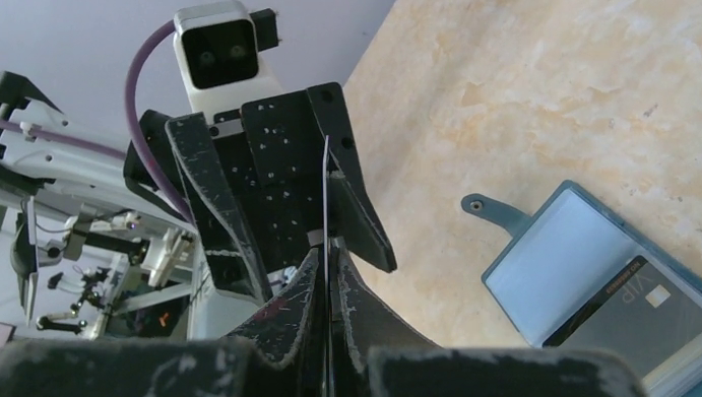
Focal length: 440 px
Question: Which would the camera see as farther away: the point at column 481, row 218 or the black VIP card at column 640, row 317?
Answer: It's the point at column 481, row 218.

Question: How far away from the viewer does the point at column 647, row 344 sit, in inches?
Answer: About 9.3 inches from the camera.

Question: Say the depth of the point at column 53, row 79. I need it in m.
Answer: That's 0.718 metres.

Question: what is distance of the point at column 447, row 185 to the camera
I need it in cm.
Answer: Estimated at 44.7 centimetres.

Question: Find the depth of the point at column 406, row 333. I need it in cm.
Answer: About 8.0 centimetres.

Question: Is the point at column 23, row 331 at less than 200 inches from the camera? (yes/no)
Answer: yes

